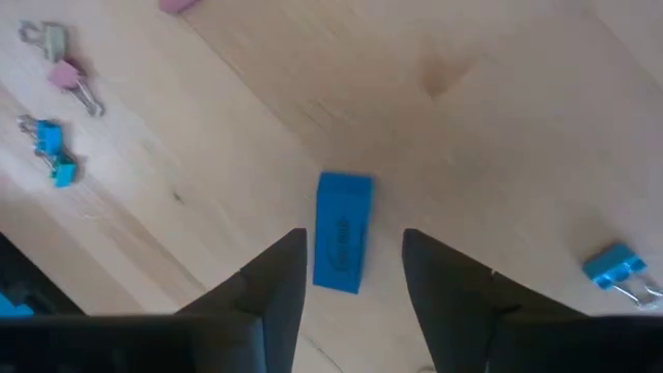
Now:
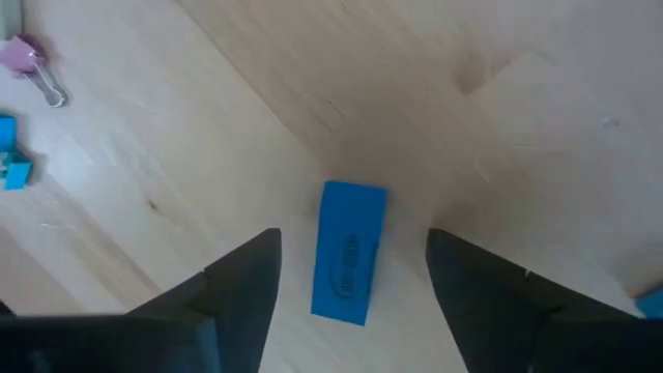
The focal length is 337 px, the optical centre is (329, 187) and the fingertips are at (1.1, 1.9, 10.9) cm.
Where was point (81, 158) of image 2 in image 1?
[116, 158]
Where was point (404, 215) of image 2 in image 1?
[388, 199]
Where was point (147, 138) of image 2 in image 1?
[170, 140]
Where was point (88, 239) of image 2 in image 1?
[123, 228]
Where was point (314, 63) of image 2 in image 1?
[307, 75]
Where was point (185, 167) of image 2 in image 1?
[203, 164]
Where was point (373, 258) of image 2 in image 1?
[363, 237]
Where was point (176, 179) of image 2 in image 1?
[195, 174]
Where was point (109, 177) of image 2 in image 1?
[139, 174]
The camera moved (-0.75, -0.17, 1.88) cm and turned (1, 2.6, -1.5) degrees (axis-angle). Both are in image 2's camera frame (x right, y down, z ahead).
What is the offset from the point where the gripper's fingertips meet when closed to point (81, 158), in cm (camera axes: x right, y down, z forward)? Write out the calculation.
In image 1: (116, 158)
Lens distortion: small
With the camera's turn undone = (116, 158) rotated by (-1, -2.6, 1.5) degrees = (95, 157)
Shift in x = 95 − 81 = 14 px
Pixels from centre = 95 − 329 = -234 px
Depth = (focal length × move right − pixels from centre × move ahead) / shift = (337 × (-0.75) − (-234) × 1.88) / 14 = (-252.75 − (-439.92)) / 14 = 187.17 / 14 = 13.4 cm
Right of the camera = (x − centre x) × depth / focal length = (81 − 329) × 13.4 / 337 = -9.9 cm
Down from the camera = (y − centre y) × depth / focal length = (158 − 187) × 13.4 / 337 = -1.2 cm
From the fingertips = (right, down, depth) − fingertips = (-9.9, -1.2, 13.4) − (1.1, 1.9, 10.9) = (-11.0, -3.1, 2.5) cm
Is that point where the fingertips would close? no
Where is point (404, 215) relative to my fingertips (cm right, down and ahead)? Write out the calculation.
In image 1: (388, 199)
Lens distortion: small
With the camera's turn undone = (388, 199) rotated by (-1, -2.6, 1.5) degrees = (372, 206)
Shift in x = 372 − 404 = -32 px
Pixels from centre = 372 − 329 = 43 px
Depth = (focal length × move right − pixels from centre × move ahead) / shift = (337 × (-0.75) − 43 × 1.88) / (-32) = (-252.75 − 80.84) / (-32) = -333.59 / (-32) = 10.4 cm
Right of the camera = (x − centre x) × depth / focal length = (404 − 329) × 10.4 / 337 = 2.3 cm
Down from the camera = (y − centre y) × depth / focal length = (215 − 187) × 10.4 / 337 = 0.9 cm
From the fingertips = (right, down, depth) − fingertips = (2.3, 0.9, 10.4) − (1.1, 1.9, 10.9) = (1.2, -1.0, -0.5) cm
Is that point where the fingertips would close? maybe
